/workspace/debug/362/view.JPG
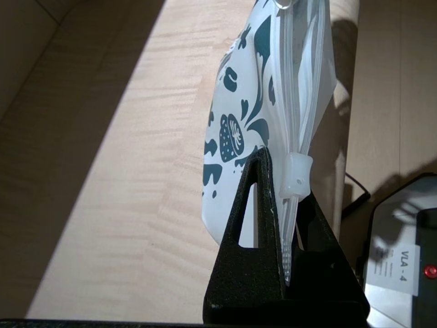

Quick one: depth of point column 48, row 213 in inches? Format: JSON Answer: {"answer_in": 10.5}
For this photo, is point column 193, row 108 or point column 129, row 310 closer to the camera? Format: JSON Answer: {"answer": "point column 129, row 310"}
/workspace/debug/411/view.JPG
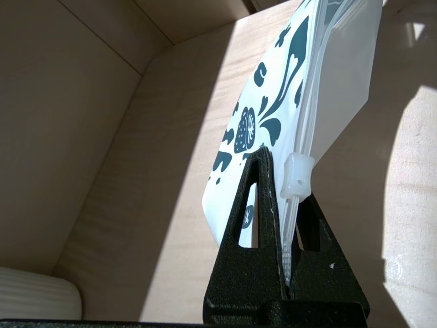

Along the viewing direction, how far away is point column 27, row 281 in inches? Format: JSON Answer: {"answer_in": 9.6}
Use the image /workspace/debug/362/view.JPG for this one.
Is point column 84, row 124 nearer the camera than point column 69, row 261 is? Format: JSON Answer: {"answer": false}
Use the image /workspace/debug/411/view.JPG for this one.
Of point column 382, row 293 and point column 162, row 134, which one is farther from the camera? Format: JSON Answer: {"answer": "point column 162, row 134"}
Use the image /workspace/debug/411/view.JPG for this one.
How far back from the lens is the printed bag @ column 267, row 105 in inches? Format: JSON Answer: {"answer_in": 5.1}
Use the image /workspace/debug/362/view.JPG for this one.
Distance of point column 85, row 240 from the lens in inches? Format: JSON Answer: {"answer_in": 9.6}
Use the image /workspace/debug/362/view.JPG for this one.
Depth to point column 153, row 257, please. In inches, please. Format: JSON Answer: {"answer_in": 8.6}
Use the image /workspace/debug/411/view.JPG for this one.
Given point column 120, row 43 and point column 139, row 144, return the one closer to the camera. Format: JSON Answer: {"answer": "point column 139, row 144"}
